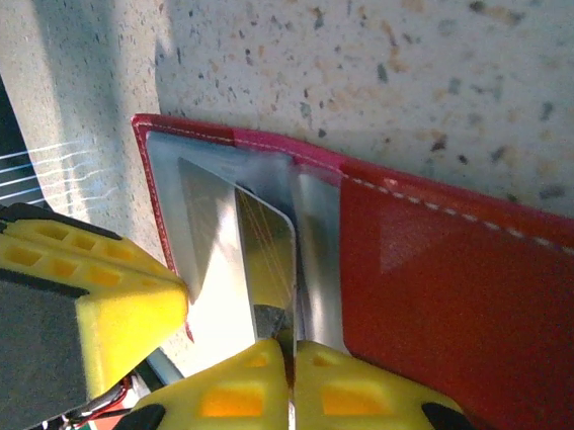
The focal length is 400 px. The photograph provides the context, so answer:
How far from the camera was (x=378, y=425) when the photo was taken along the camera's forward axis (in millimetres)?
58

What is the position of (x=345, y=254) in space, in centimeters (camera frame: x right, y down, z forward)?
(1.1, 0.8, 7.7)

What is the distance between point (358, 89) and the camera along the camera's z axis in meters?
0.071

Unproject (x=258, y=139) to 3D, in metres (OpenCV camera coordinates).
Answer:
(-0.007, -0.018, 0.093)

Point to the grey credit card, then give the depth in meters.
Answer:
(264, 261), 0.097 meters

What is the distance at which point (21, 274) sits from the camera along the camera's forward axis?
0.109 meters

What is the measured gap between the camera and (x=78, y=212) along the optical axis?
343 mm

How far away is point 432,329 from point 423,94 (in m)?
0.038

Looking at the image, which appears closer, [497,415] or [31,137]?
[497,415]

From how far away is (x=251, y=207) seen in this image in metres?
0.094

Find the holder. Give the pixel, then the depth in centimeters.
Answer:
(446, 302), 6.3 centimeters

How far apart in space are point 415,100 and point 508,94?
14 millimetres

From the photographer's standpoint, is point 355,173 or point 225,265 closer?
point 355,173

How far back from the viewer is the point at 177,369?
25.2 centimetres

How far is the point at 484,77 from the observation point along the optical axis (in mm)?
54

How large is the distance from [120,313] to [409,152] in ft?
0.315

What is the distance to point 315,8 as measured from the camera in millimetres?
72

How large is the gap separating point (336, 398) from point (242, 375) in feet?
0.057
